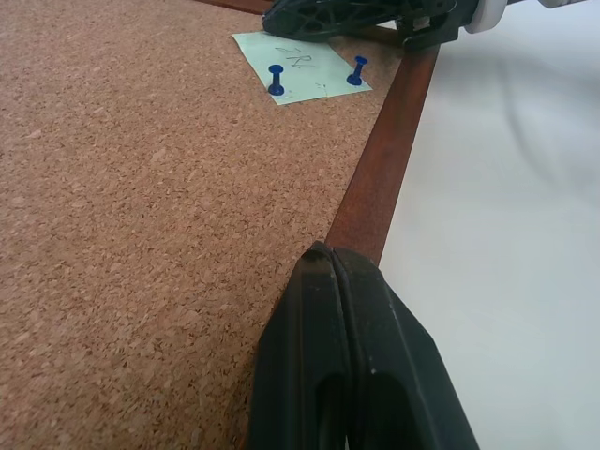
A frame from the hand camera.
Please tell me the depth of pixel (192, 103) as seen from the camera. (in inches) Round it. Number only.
6

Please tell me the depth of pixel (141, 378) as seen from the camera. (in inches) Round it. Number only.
3

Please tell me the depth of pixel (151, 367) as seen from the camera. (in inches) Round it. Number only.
3

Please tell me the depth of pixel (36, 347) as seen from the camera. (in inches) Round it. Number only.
3

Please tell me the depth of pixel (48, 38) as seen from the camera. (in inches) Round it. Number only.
7

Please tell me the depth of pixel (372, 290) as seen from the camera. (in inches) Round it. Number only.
3

